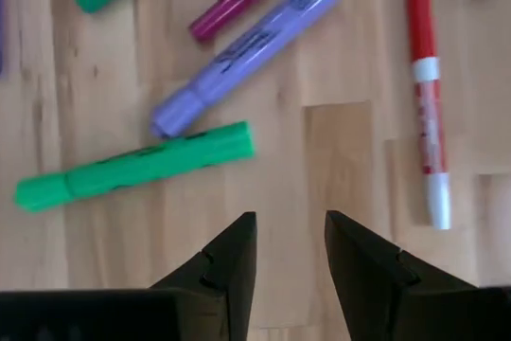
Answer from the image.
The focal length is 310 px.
Q1. How wide must the gripper open to fit around the green marker seen at (220, 146)?
A1. Around 0.6in across.

Q2. Next: overall length of the green marker seen at (220, 146).
A2. 4.7in, roughly.

Q3. Please determine how far apart the red-and-white marker seen at (426, 67) and the purple marker seen at (293, 15) are.
A3. It's about 2.9in.

